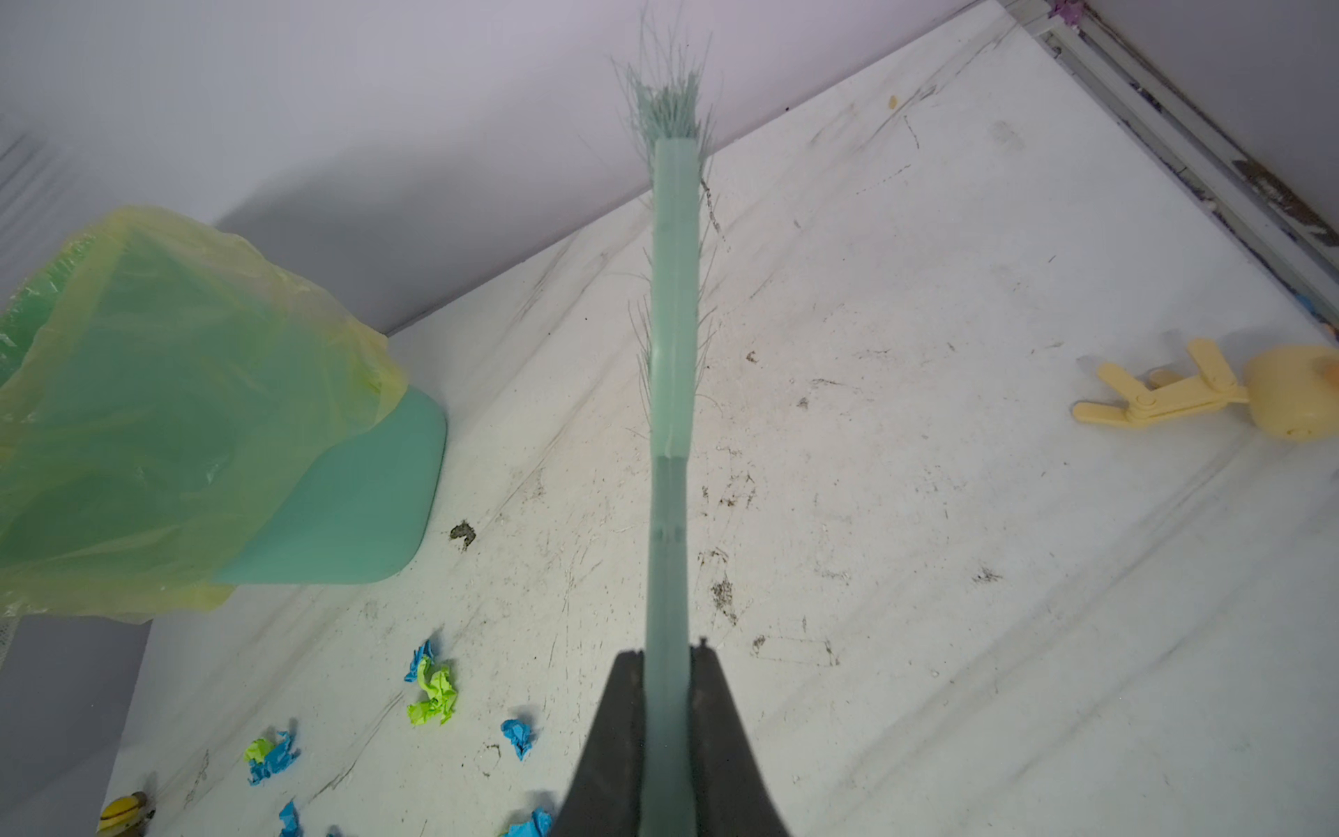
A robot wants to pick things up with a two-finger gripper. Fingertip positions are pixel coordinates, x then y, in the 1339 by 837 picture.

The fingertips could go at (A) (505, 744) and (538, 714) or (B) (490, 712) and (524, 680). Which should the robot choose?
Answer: A

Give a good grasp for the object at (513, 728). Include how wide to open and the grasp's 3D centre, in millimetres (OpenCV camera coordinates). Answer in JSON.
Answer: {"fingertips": [[506, 751], [540, 715]], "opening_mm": 36, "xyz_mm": [-101, 225, 344]}

